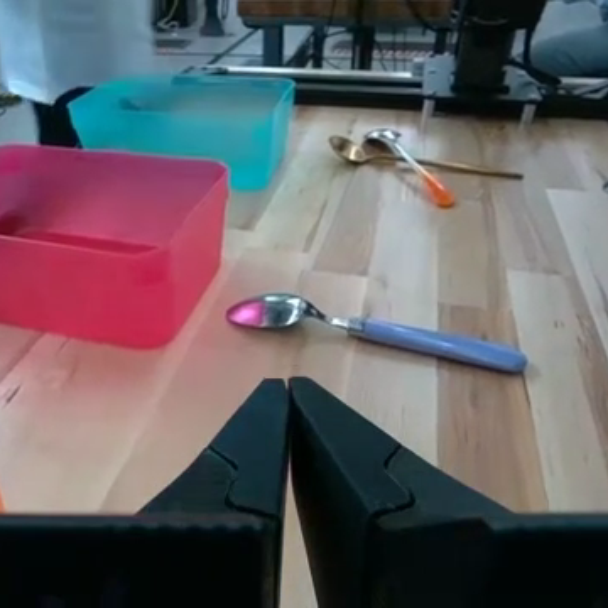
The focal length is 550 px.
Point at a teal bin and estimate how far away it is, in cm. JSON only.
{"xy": [195, 117], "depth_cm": 45.1}
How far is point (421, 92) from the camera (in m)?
0.65
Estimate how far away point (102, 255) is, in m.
0.27
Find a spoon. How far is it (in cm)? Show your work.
Location: (274, 311)
Edge pixels: (235, 304), (524, 355)
Span in pixels = √((524 − 235)² + (355 − 304)²) = 293 px
True span ≈ 16.1 cm
Distance from the camera = focal length × true span ÷ span in pixels = 550 × 16.1 ÷ 293 = 30.2 cm
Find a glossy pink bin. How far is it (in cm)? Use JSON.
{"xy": [100, 225], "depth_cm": 40.5}
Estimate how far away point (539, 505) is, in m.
0.22
